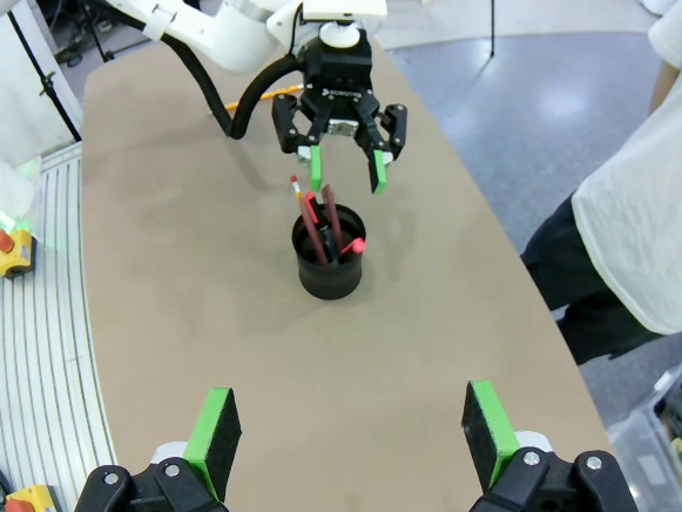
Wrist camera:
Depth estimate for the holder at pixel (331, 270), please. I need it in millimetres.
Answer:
Looks like 466 millimetres.
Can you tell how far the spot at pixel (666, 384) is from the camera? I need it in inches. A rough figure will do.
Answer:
It's roughly 48 inches from the lens.
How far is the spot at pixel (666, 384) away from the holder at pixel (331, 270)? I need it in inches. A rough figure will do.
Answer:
Around 59 inches.
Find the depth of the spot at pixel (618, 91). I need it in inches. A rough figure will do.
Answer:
About 85 inches.
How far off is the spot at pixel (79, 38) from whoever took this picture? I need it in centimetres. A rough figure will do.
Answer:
230 centimetres, roughly.
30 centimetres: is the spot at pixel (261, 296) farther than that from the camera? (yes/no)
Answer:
yes
